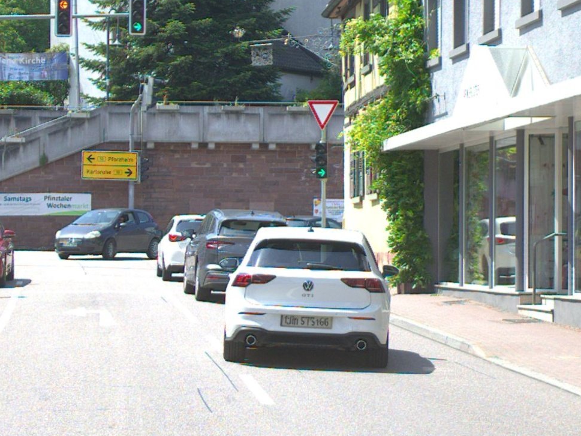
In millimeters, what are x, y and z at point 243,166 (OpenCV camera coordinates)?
(-1724, -1862, 74936)

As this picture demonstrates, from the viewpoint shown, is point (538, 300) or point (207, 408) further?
point (538, 300)

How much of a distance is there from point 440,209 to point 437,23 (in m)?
3.30

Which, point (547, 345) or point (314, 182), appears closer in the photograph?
point (547, 345)

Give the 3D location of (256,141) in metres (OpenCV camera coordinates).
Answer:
(-1.25, -2.78, 74.91)

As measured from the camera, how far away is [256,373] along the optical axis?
20250 mm

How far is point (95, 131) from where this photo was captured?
7406cm

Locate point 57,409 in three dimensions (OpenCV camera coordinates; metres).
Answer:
(-1.83, 1.49, 16.03)

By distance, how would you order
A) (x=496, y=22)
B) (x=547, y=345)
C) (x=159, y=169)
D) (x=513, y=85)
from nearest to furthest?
(x=547, y=345)
(x=513, y=85)
(x=496, y=22)
(x=159, y=169)

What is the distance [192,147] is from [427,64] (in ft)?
125

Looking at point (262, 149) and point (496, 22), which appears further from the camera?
point (262, 149)

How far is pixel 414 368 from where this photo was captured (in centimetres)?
2150

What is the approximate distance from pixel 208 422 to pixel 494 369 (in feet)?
23.9

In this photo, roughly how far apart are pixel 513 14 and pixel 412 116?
477cm

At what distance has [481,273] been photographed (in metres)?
34.8

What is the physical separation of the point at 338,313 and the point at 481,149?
14.5 m

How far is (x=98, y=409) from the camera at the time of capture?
16.0m

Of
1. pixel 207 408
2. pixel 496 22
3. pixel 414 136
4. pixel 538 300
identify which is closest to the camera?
pixel 207 408

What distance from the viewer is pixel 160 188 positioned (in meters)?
74.5

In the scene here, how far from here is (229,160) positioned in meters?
74.8

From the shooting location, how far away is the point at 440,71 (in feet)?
121

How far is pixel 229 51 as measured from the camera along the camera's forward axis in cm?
7965

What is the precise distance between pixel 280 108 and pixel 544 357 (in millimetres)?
51514
